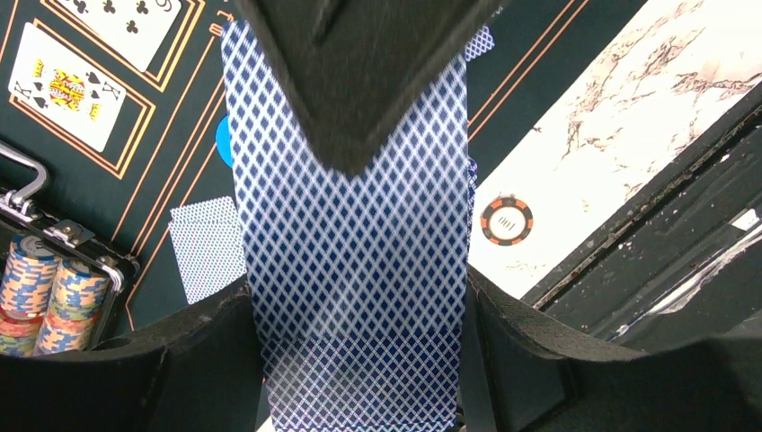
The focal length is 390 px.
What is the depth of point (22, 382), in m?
0.04
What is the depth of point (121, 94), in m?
0.31
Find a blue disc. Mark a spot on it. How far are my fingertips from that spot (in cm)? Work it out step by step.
Where the fingertips would meet: at (365, 269), depth ≈ 14.9 cm
Blue disc: at (217, 135), depth ≈ 31.0 cm
Forward = object depth − fingertip depth = 31.0 − 14.9 = 16.1 cm
Right of the fingertips ≈ -12.6 cm
Down from the fingertips ≈ -8.7 cm
Distance = √(forward² + right² + down²) = √(16.1² + (-12.6)² + (-8.7)²) = 22.2 cm
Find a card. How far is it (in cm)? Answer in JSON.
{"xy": [67, 89], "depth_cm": 31.6}
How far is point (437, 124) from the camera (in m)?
0.10
